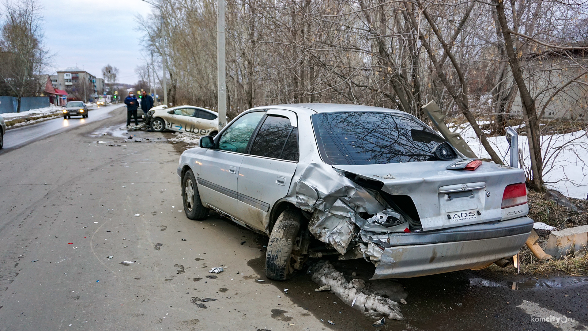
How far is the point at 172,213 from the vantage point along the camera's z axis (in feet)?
20.3

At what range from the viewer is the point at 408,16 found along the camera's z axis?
651 centimetres

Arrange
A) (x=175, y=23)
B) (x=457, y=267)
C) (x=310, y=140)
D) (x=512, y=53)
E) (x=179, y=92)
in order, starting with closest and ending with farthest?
(x=457, y=267), (x=310, y=140), (x=512, y=53), (x=175, y=23), (x=179, y=92)

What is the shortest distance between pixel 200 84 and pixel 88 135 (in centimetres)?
1402

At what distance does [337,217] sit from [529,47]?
591 cm

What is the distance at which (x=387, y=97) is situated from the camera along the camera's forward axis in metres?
8.04

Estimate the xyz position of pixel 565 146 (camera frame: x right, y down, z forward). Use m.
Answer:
(4.25, -0.30, 6.38)

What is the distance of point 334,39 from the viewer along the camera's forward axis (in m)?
8.52

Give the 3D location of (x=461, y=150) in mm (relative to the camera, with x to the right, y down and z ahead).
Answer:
(1869, -169, 4523)

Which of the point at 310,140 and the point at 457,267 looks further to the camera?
the point at 310,140

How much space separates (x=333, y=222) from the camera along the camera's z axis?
129 inches

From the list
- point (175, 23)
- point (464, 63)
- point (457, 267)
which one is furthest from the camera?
point (175, 23)

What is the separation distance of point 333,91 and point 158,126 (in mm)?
13091

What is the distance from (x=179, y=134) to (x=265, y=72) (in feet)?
25.1

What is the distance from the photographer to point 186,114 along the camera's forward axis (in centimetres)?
1880

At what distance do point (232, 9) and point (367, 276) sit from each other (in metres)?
13.0

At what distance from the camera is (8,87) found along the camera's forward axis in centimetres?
4219

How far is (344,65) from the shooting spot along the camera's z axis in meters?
8.41

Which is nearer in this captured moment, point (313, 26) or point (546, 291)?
point (546, 291)

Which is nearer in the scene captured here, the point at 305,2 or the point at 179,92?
the point at 305,2

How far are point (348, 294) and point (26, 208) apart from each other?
5270 mm

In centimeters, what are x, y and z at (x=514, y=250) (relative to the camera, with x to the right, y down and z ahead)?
(185, 71, 342)

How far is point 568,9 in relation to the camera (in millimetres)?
6555
